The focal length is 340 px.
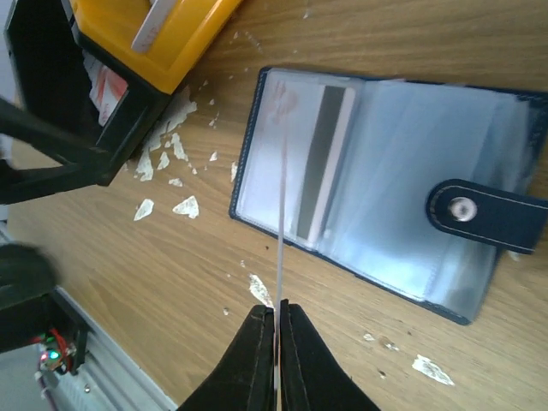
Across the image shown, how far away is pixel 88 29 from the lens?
21.6cm

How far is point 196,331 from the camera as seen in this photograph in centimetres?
27.0

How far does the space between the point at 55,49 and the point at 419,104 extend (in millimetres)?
371

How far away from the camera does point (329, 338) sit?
0.642ft

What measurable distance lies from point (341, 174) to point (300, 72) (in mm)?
67

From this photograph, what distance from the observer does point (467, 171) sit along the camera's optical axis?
0.14 meters

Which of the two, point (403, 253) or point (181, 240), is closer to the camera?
point (403, 253)

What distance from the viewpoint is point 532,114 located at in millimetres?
130

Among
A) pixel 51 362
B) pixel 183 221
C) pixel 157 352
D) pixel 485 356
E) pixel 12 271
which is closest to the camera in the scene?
pixel 12 271

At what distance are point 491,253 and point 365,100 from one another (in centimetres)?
9.2

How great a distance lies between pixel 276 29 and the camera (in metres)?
0.22

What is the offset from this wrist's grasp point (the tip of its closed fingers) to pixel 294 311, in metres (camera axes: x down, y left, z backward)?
(-0.006, -0.004, 0.011)

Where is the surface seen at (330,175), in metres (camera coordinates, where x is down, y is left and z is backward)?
(-0.017, -0.030, -0.182)

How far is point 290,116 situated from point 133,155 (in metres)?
0.20

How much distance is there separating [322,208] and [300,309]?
104mm

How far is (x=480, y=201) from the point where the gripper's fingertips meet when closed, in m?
0.09

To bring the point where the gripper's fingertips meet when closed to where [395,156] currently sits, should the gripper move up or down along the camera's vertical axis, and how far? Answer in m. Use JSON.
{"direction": "up", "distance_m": 0.057}

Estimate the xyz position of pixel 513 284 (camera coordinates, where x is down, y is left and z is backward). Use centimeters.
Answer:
(3.3, -10.1, -14.1)

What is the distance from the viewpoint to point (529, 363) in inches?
5.43

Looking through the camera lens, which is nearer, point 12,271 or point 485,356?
point 12,271

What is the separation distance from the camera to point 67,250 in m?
0.43

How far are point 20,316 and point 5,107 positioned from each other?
36.8 centimetres

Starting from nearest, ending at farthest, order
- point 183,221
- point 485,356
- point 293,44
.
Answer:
point 485,356 → point 293,44 → point 183,221

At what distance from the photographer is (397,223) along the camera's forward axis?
0.16 meters

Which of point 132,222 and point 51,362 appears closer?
point 132,222

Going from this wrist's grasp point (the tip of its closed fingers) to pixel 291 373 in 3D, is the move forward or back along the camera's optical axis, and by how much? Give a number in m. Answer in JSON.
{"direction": "back", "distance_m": 0.034}

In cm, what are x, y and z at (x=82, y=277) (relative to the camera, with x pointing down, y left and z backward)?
(8.6, 23.4, -40.3)
